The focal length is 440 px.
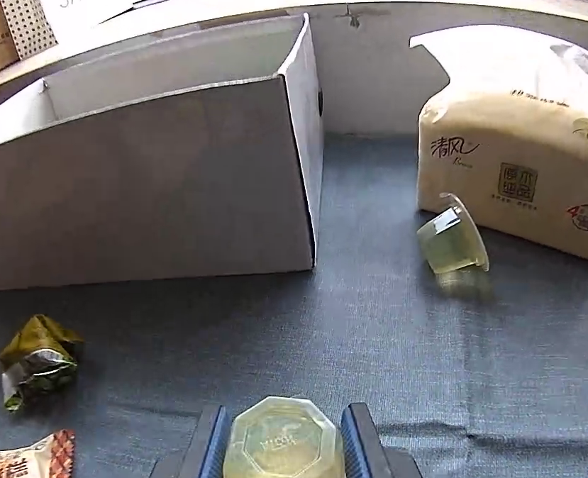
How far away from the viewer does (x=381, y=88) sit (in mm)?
389

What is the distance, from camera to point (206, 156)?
22.0 cm

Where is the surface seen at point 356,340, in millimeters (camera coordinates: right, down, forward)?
(32, 51, 217)

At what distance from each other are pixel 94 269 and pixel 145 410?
121 millimetres

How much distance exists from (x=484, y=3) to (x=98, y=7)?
801mm

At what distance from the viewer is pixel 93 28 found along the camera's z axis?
729mm

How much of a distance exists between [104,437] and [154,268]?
117 millimetres

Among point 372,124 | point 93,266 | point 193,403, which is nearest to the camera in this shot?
point 193,403

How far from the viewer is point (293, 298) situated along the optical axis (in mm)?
247

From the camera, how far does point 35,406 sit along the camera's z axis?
8.10 inches

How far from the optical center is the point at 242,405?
0.20 metres

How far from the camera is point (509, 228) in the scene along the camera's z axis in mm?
258

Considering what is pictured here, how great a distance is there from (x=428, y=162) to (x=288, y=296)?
123 millimetres

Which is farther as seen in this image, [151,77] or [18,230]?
[151,77]

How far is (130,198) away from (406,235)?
0.17 metres

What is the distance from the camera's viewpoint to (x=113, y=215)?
9.76 inches

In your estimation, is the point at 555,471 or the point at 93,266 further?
the point at 93,266

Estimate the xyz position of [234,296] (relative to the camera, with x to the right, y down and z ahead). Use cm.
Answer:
(-3.5, 3.4, 25.6)

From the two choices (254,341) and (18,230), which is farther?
(18,230)

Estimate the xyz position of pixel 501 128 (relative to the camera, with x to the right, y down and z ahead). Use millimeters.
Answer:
(120, -68, 229)

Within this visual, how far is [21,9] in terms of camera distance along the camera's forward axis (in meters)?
0.64

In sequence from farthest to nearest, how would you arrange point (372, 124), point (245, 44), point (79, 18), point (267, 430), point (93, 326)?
point (79, 18) → point (372, 124) → point (245, 44) → point (93, 326) → point (267, 430)

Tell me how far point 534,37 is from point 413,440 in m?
0.22
